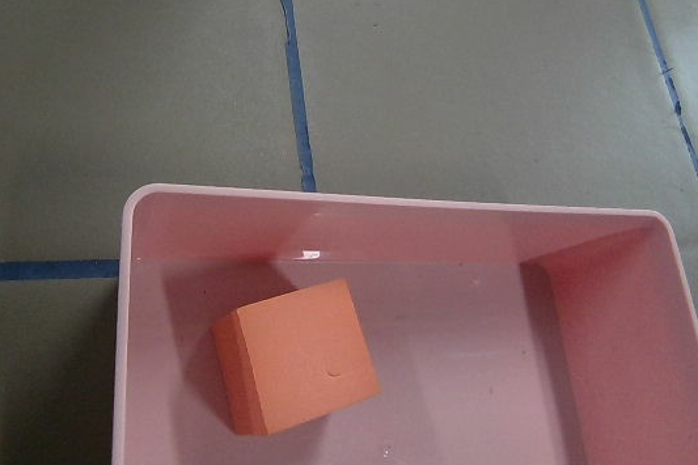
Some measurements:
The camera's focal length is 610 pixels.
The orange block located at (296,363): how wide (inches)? About 3.2 inches
